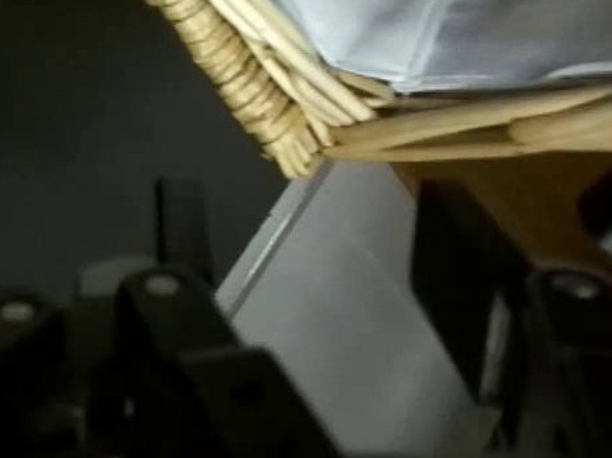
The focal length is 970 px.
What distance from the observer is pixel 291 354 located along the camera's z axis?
1998 mm

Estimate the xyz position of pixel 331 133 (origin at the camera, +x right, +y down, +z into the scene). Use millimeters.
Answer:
(8, -33, 336)

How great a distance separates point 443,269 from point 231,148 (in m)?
1.797

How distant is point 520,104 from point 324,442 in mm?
213

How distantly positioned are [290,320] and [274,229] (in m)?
0.185

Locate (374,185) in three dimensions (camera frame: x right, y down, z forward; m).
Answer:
(0.143, -0.097, 2.164)

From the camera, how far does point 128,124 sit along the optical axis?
178.2cm

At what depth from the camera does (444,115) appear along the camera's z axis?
0.308 m

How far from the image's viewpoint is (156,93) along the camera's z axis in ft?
5.965

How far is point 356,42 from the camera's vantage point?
0.325m

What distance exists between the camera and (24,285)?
164.1cm

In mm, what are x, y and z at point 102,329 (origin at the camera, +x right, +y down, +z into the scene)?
(-26, 13, 124)

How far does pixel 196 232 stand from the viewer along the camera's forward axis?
14.5 centimetres

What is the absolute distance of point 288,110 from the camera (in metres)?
0.331

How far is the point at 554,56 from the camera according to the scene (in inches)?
11.56

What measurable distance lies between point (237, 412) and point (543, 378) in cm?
3.8

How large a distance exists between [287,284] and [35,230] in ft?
1.864
